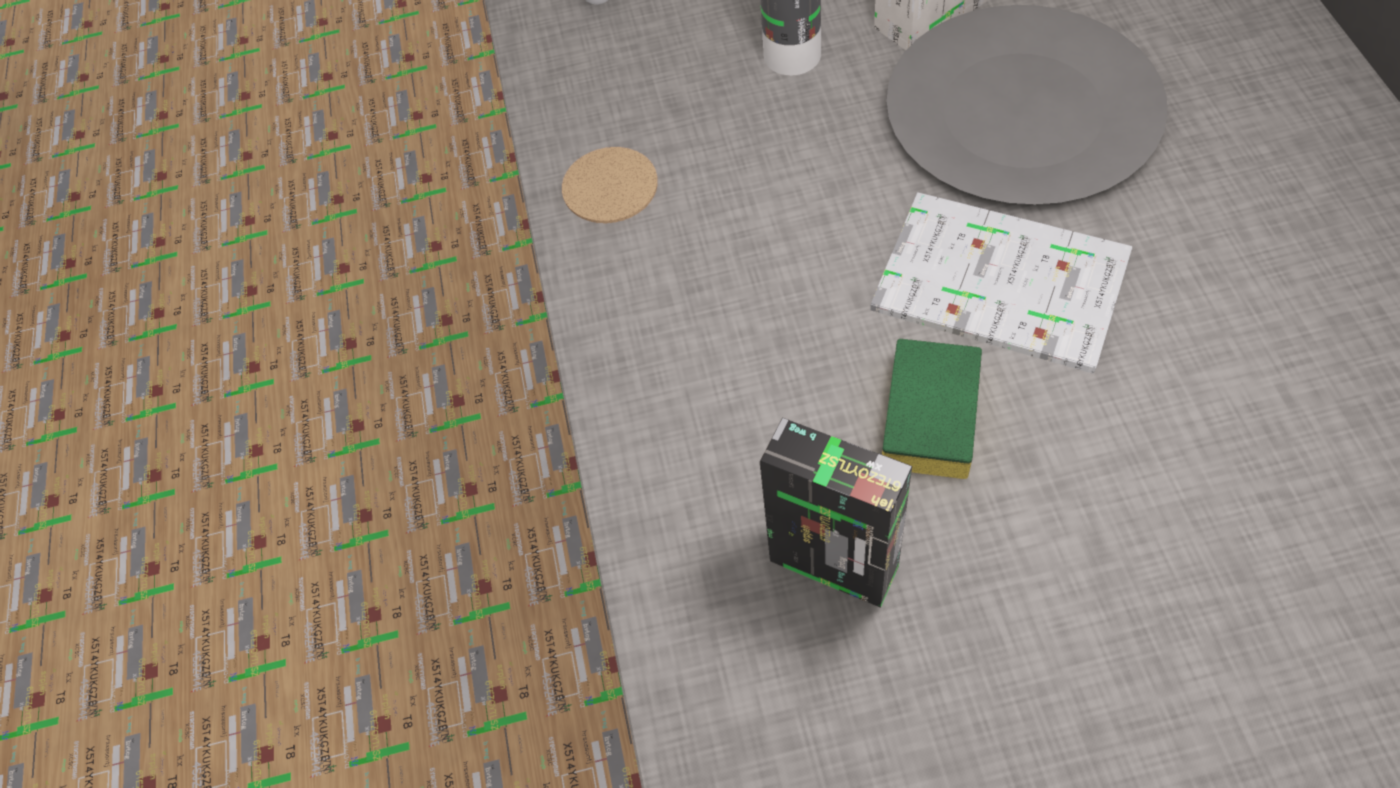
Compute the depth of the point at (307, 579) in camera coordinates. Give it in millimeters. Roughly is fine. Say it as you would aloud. one thousand seven hundred ninety-two millimetres
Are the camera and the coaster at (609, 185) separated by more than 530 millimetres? yes
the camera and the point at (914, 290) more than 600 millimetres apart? yes
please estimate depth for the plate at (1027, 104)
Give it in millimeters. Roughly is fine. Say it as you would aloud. one thousand one hundred forty-six millimetres
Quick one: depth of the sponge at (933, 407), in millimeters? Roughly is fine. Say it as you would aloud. nine hundred forty-six millimetres
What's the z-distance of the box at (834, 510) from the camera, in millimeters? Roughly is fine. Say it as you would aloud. seven hundred eighty-nine millimetres
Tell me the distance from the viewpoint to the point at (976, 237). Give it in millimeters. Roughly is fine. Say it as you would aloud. one thousand sixty-one millimetres
